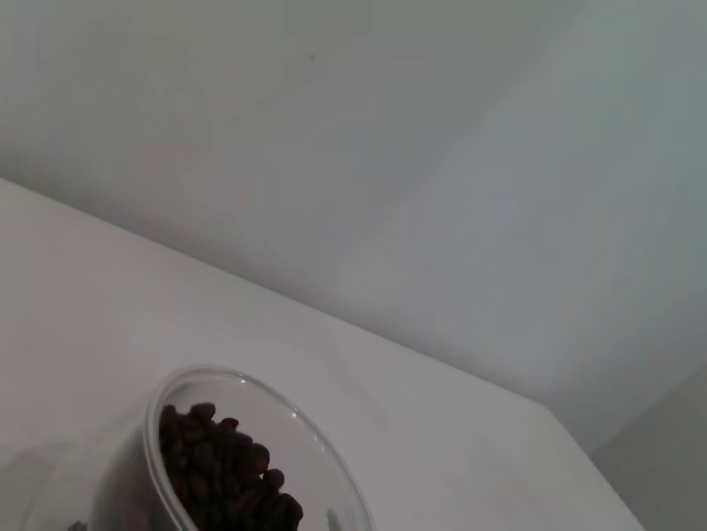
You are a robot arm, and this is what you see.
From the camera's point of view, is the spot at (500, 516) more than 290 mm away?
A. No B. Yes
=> B.
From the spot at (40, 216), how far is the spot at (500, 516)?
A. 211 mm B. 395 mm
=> B.
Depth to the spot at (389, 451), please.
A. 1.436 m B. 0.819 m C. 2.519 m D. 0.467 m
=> D.
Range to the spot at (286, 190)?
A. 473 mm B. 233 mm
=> A.
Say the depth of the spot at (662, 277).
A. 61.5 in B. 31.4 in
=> B.
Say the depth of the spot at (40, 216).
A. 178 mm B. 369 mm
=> B.
